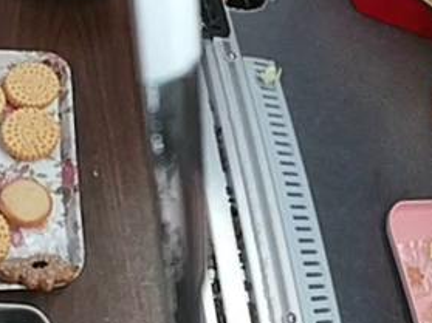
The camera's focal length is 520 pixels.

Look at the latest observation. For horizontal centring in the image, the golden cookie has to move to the right.
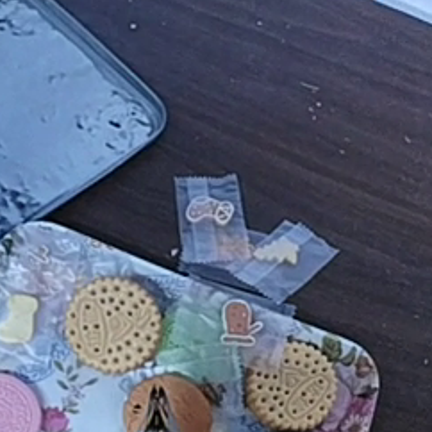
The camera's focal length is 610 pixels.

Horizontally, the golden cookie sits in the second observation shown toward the left.
